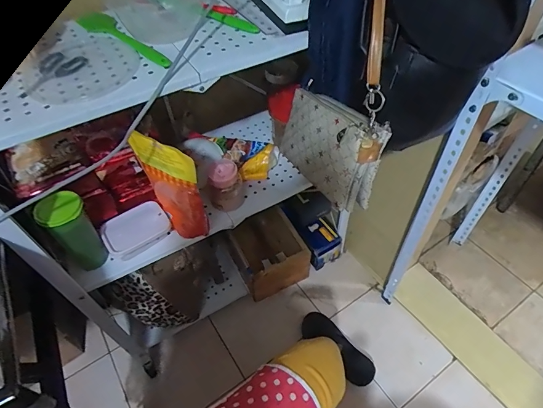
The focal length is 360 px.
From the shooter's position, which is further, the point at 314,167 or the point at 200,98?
the point at 200,98

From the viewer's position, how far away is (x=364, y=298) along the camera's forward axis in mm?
1197

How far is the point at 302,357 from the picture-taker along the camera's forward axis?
596mm

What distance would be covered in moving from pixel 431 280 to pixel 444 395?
346 millimetres

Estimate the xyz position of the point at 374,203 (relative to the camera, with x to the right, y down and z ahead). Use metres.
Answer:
(0.342, -0.003, 1.205)

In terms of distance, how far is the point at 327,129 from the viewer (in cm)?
57.0

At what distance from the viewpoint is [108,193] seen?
74.2 cm

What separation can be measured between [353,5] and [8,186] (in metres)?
0.667

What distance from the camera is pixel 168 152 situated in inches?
24.25

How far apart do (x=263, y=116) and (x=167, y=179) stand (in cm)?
45.3

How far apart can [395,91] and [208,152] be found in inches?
19.93

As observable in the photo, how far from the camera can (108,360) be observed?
3.663ft

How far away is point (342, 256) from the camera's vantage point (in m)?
1.286

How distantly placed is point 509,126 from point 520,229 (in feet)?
1.411

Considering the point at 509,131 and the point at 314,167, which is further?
the point at 509,131

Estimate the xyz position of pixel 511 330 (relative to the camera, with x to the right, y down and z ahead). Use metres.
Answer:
(0.740, 0.388, 1.113)

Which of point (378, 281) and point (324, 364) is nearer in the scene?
point (324, 364)

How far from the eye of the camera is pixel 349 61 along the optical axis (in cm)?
59.5

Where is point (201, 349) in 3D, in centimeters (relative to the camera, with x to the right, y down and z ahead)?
(-22.1, 45.9, 114.2)

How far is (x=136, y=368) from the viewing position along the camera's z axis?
1113mm

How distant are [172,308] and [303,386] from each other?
51.1 centimetres

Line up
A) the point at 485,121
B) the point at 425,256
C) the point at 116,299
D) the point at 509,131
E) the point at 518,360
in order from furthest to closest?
1. the point at 425,256
2. the point at 509,131
3. the point at 518,360
4. the point at 116,299
5. the point at 485,121

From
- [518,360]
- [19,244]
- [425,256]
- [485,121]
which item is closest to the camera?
[19,244]
